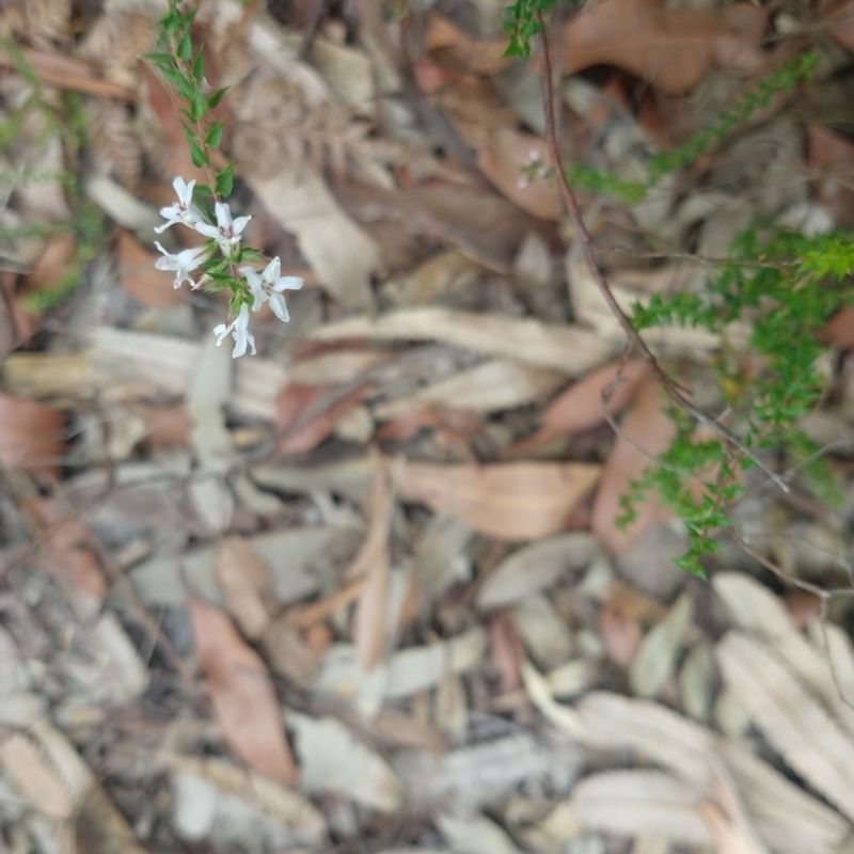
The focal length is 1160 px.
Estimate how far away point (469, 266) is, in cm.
41.3
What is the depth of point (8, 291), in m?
0.413
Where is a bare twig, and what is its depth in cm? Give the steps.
Pixel: (605, 289)
Endpoints: (537, 16), (785, 490)
Size in the image = sqrt((785 - 537)**2 + (490 - 16)**2) = 535 px
Actual size ~ 13.4 cm
Distance from the camera = focal length * actual size / size in the image = 1160 * 13.4 / 535 = 29.1 cm
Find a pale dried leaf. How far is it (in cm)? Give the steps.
Pixel: (481, 337)
Endpoints: (321, 327), (612, 350)
Size in the image = sqrt((612 - 321)**2 + (350 - 327)**2) = 292 px
Actual size ~ 10.1 cm
Distance from the camera = focal length * actual size / size in the image = 1160 * 10.1 / 292 = 40.1 cm
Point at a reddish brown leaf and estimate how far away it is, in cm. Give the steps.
Pixel: (373, 572)
Endpoints: (366, 668), (381, 459)
Size in the image = sqrt((381 - 366)**2 + (668 - 459)**2) = 210 px
Actual size ~ 7.7 cm
Distance from the camera = focal length * actual size / size in the image = 1160 * 7.7 / 210 = 42.5 cm
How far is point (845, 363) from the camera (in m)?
0.388
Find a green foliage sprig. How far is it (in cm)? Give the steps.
Pixel: (699, 136)
Endpoints: (580, 189), (817, 63)
Size in the image = sqrt((817 - 580)**2 + (189 - 63)**2) = 268 px
Actual size ~ 8.0 cm
Distance from the camera = focal length * actual size / size in the image = 1160 * 8.0 / 268 = 34.6 cm
